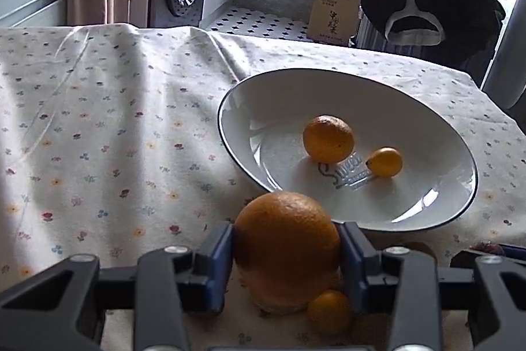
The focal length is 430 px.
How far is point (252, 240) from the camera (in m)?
0.135
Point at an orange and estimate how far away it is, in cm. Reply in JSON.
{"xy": [327, 136], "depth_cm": 32.2}
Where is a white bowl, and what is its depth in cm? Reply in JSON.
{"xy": [263, 115], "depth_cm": 35.2}
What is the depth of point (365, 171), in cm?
34.1
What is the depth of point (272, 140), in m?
0.344
